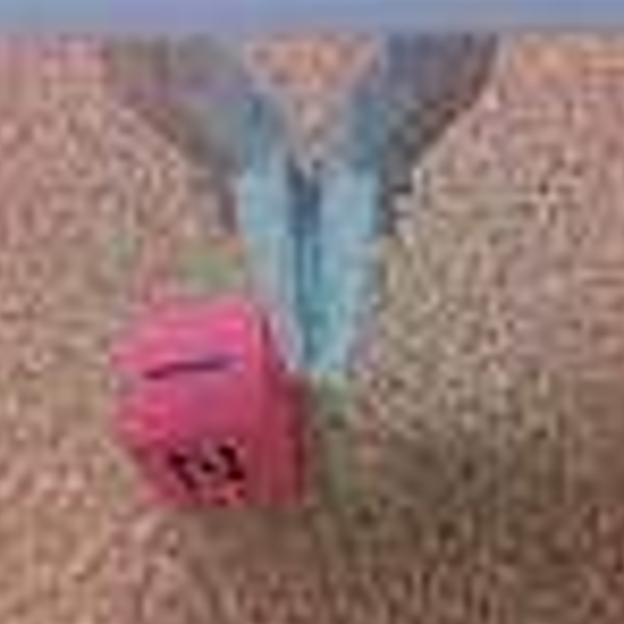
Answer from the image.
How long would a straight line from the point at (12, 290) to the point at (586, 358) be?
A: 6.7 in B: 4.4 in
A
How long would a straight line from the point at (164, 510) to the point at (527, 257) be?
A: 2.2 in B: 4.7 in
B
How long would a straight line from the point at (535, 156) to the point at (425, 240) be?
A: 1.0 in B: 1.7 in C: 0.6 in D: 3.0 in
B
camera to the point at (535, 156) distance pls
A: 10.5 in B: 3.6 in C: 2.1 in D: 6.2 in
A
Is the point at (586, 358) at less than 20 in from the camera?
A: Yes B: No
A
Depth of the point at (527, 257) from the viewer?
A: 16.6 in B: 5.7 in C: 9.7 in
C
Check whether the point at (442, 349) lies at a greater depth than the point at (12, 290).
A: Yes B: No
B
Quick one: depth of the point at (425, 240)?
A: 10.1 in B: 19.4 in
A
